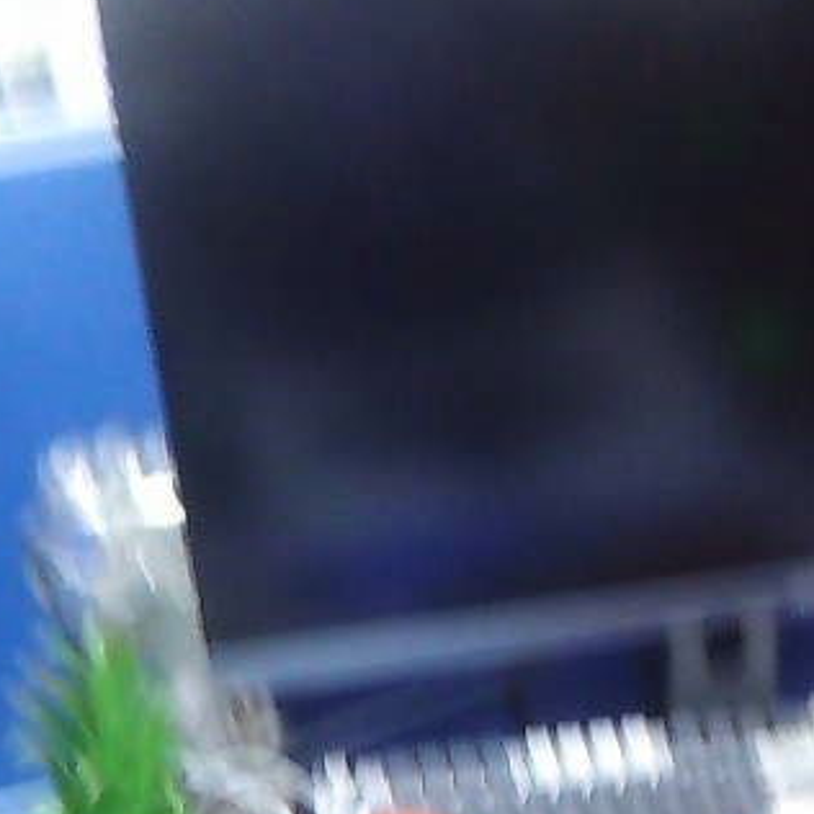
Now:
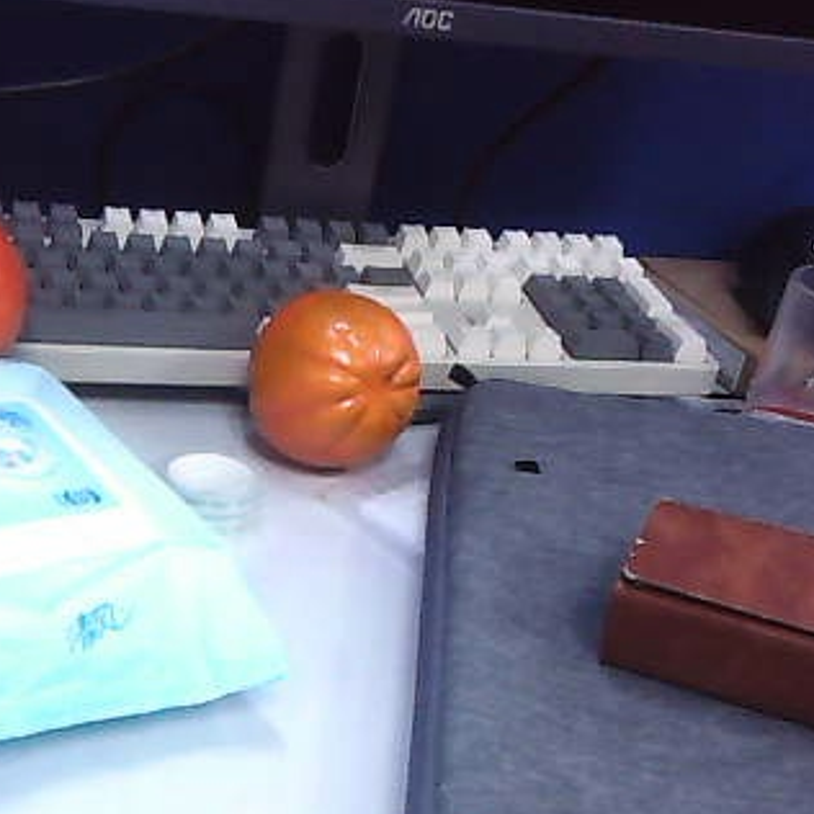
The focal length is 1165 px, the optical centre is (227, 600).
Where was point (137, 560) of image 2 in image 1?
out of view
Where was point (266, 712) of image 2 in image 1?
out of view
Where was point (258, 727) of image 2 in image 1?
out of view
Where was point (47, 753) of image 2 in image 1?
out of view
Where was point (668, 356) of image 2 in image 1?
out of view
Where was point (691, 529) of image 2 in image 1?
out of view
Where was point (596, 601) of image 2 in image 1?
out of view
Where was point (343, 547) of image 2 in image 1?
out of view
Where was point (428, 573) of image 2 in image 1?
out of view
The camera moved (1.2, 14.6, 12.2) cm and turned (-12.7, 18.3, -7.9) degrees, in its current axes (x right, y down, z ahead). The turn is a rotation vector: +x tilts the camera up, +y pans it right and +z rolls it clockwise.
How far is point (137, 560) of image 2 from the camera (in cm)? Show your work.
Same point in image 1: out of view, so can't triangulate
Depth by eye ~ 36.5 cm
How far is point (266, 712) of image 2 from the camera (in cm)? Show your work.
Same point in image 1: out of view, so can't triangulate
Depth by eye ~ 37.7 cm
